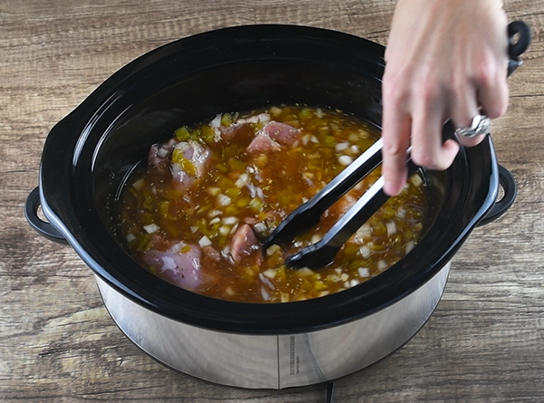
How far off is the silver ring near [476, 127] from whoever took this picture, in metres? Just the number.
0.580
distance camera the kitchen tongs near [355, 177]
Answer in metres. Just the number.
0.717
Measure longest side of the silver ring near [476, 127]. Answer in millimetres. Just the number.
21
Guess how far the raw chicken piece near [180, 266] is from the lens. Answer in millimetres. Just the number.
747
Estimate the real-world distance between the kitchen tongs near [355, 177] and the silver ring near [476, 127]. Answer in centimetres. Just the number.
15.1
